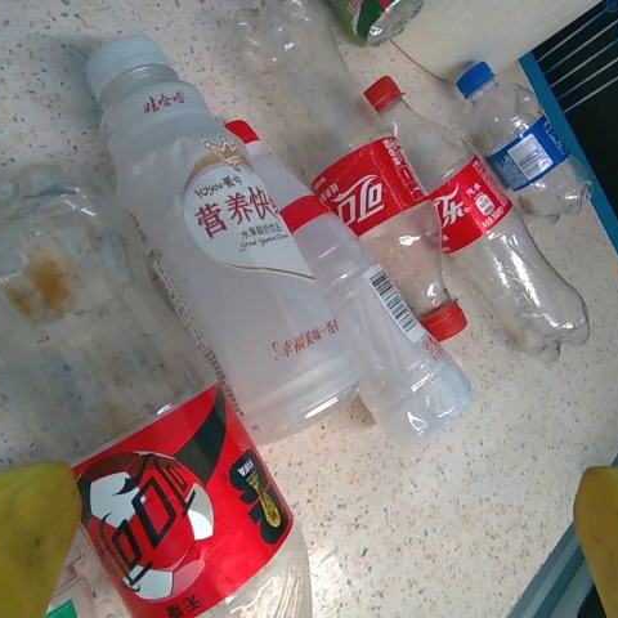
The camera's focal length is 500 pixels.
Find the displacement vector from the gripper fingertips to the white-labelled bottle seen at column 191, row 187, in centimetres, with components along the camera axes, x right, y down, z forward.
Answer: (-5.5, -8.6, 12.0)
Describe the red football label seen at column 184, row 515's position with the gripper's fingertips as the reference point: three values x, y, z in centimetres, camera axes x right, y down, z forward.
Answer: (-4.6, 3.5, 7.4)
